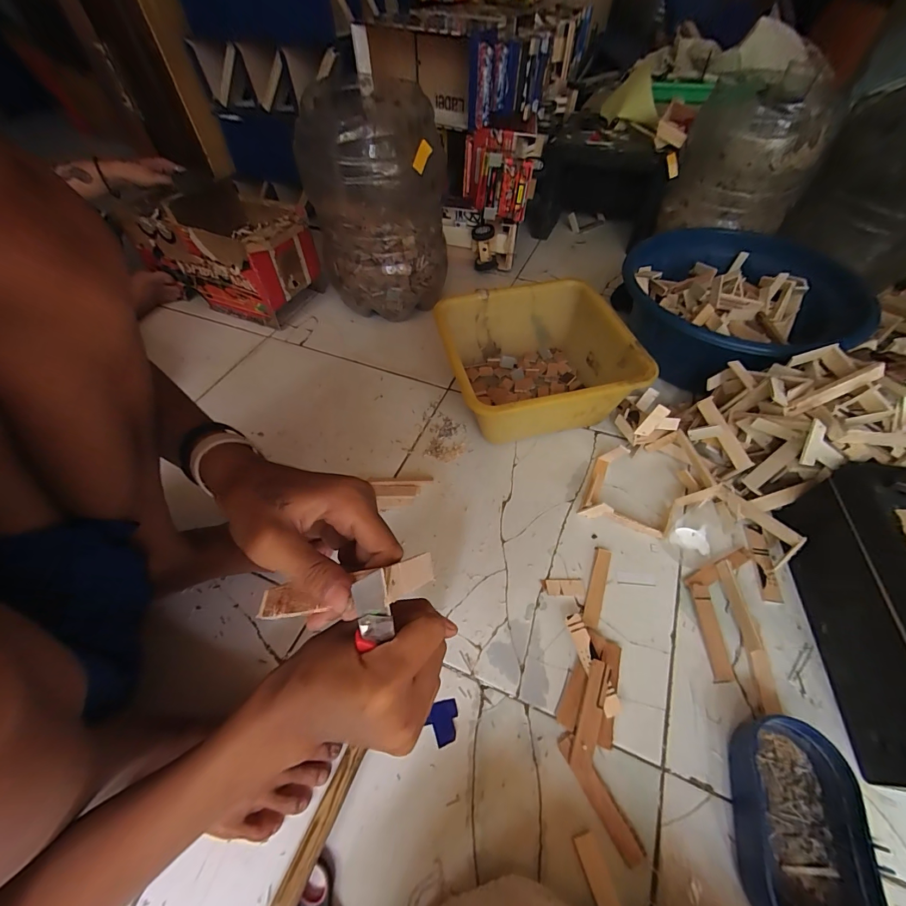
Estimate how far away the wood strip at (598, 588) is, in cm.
47.3
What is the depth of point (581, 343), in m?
0.560
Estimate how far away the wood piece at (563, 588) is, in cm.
47.5
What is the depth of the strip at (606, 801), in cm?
35.8
